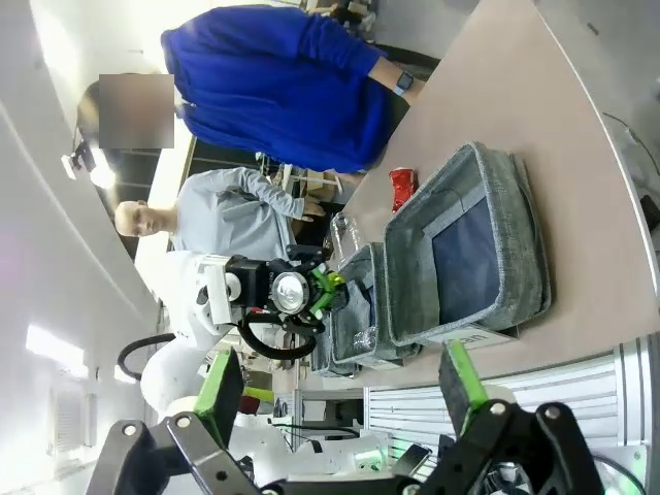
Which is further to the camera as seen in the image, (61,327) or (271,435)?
(61,327)

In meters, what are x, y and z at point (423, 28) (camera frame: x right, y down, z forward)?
(0.724, -1.764, 2.480)

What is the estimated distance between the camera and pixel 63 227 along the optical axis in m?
2.301

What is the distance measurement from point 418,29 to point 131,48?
298.1 centimetres

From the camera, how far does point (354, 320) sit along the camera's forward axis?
92.6cm

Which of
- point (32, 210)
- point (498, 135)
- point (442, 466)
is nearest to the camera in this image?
point (442, 466)

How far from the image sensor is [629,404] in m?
0.348

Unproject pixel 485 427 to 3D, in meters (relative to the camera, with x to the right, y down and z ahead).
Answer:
(0.046, 0.051, 0.096)

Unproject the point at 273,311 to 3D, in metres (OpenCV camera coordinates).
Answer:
(-0.081, 0.082, 0.526)

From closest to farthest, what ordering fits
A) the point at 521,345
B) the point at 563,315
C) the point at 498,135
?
the point at 563,315 < the point at 521,345 < the point at 498,135

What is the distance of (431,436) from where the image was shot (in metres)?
0.814

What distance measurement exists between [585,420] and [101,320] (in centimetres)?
374.7

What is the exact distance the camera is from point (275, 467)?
95.7 centimetres

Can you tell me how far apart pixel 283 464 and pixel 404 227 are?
77.9cm

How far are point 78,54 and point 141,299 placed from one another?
10.217 feet

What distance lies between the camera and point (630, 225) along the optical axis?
279 millimetres

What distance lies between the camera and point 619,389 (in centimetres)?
36.9

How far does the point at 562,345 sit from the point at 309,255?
0.347 metres

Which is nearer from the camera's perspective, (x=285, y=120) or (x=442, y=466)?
(x=442, y=466)

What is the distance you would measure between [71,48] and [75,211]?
1610 millimetres

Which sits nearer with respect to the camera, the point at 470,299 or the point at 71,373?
the point at 470,299

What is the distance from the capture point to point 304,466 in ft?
3.206

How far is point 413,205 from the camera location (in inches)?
23.13
